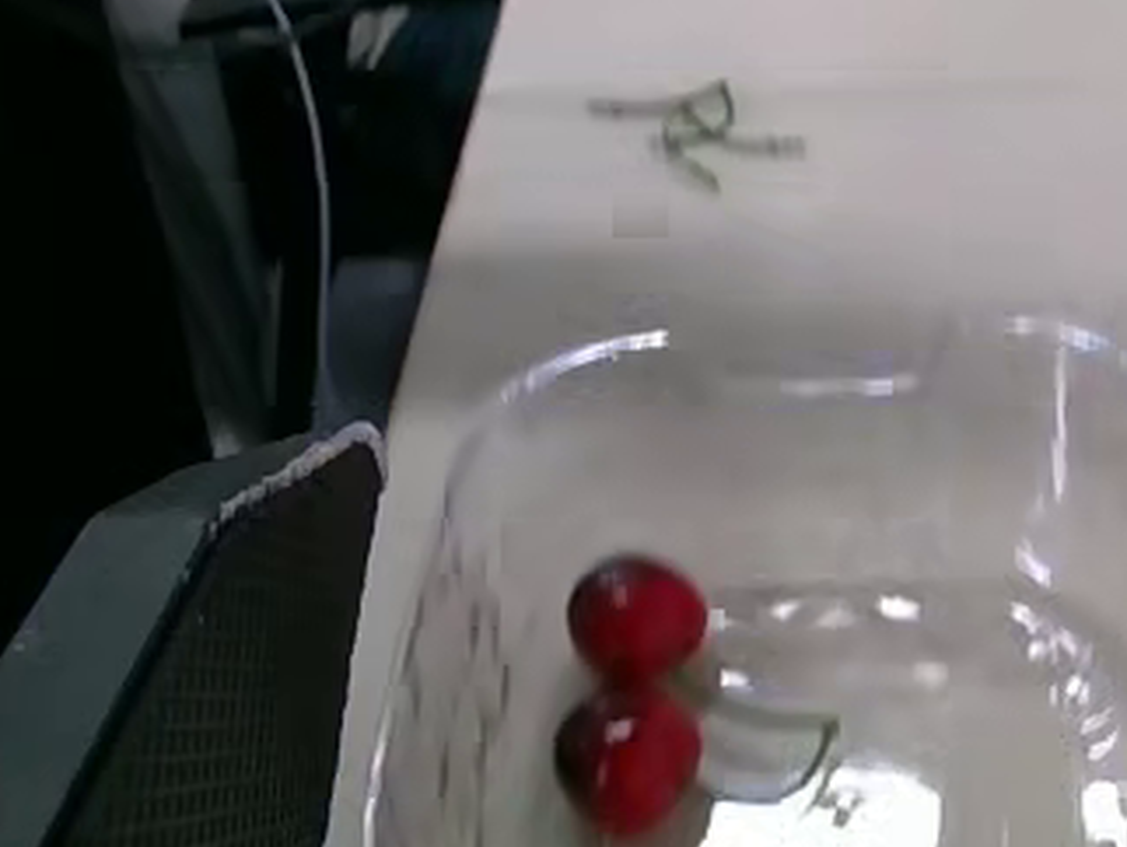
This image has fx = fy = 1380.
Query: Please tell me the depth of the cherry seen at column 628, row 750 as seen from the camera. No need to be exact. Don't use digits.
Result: twenty-nine centimetres
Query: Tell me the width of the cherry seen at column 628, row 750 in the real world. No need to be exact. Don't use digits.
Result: three centimetres
